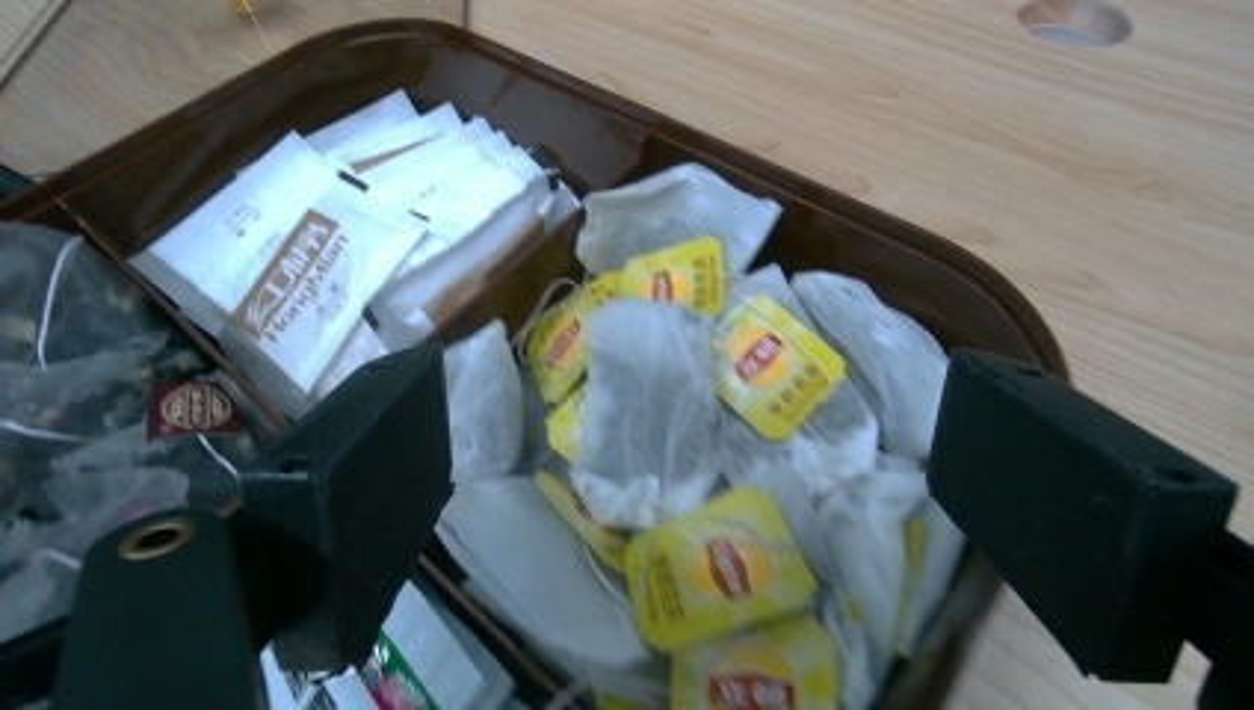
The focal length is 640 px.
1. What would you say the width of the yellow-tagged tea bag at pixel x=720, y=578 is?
31 millimeters.
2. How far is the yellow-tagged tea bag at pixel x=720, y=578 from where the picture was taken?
117 millimeters.
